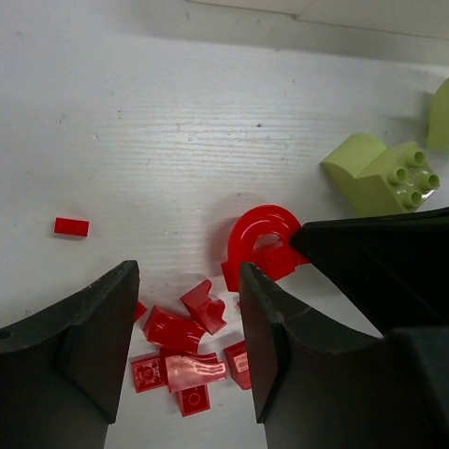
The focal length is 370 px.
Input: I need the width of the small red lego at pixel x=194, y=399. I need it in meters. Just the number.
Output: 0.016
Input: At what distance from the camera does the small red lego at pixel x=194, y=399 appear? I need it in meters. Just the number.
Output: 0.196
